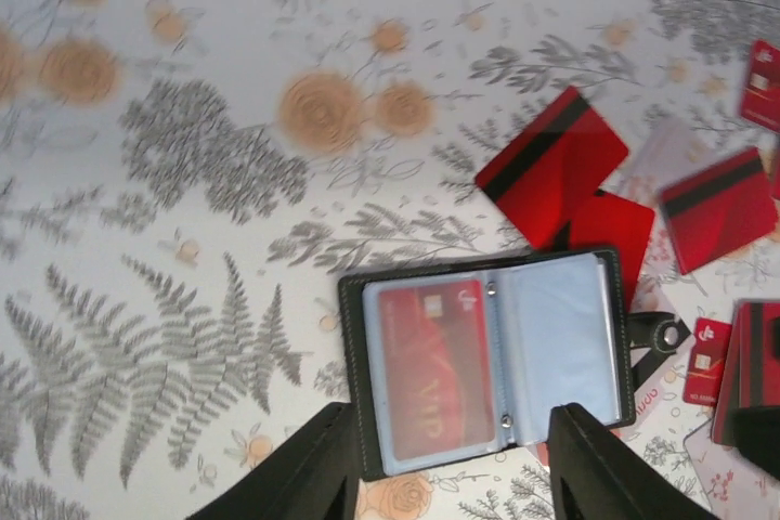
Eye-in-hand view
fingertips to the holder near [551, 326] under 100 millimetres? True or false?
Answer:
false
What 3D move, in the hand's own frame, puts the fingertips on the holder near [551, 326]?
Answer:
right by 52 millimetres; down by 69 millimetres; forward by 143 millimetres
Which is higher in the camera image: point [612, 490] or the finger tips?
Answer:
the finger tips
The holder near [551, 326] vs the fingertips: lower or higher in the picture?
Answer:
higher
